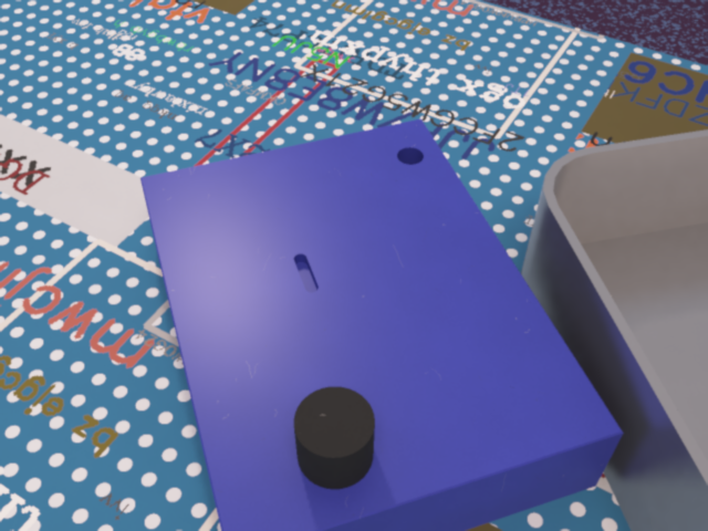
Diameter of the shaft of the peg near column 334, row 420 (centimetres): 2.2 centimeters
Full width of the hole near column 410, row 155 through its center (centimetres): 1.1 centimeters
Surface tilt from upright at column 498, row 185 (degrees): 90°
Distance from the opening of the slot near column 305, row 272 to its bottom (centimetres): 0.4 centimeters
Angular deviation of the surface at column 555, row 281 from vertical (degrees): 0°
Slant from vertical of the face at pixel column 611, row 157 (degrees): 0°
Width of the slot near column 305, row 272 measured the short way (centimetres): 0.5 centimeters
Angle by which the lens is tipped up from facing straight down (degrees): 42°
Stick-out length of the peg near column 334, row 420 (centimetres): 1.8 centimeters
